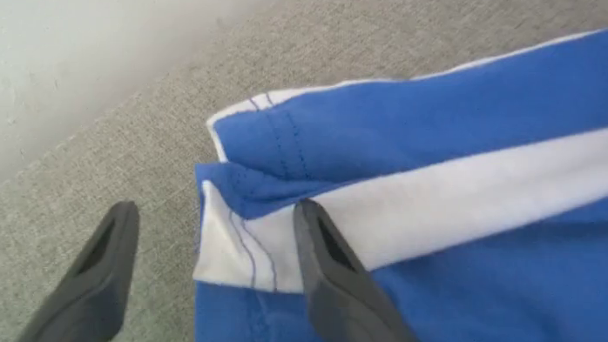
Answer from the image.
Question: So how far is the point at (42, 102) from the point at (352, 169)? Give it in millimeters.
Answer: 198

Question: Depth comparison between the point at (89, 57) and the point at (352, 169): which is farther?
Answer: point at (89, 57)

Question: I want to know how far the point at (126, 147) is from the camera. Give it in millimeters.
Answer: 144

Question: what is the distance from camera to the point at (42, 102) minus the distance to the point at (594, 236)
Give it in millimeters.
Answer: 109

